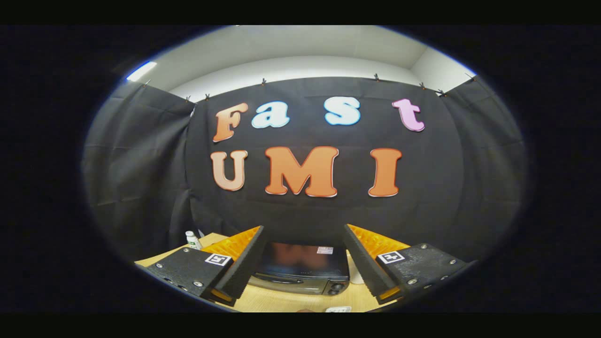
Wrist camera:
Give the depth of the surface at (x=385, y=172) relative to the camera. In centimetres, please. Roughly is fine. Return JSON.
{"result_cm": 66}
Could you tell me how far apart the boxy black glossy-topped toaster oven at pixel (x=301, y=267) and the surface at (x=385, y=172) really are, in centimetres? Roughly is fine. Return JSON.
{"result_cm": 59}
Is it the surface at (x=359, y=102) or the boxy black glossy-topped toaster oven at pixel (x=301, y=267) that's closer to the camera? Return JSON.
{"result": "boxy black glossy-topped toaster oven at pixel (x=301, y=267)"}
How far apart are the surface at (x=310, y=200) and the surface at (x=266, y=142) in real space, point to point, in centimetres? Roughly is fine. Return JSON.
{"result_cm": 41}
What is the depth separation between the surface at (x=238, y=277) and the surface at (x=333, y=148), the farther of the two, in centimetres? Roughly is fine. Return JSON.
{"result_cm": 64}
what is distance of the surface at (x=304, y=229) to the camera
In centimetres, please. Roughly is fine. Return JSON.
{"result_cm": 75}
what depth is the surface at (x=266, y=142) at
In centimetres, please. Roughly is fine. Return JSON.
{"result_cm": 79}
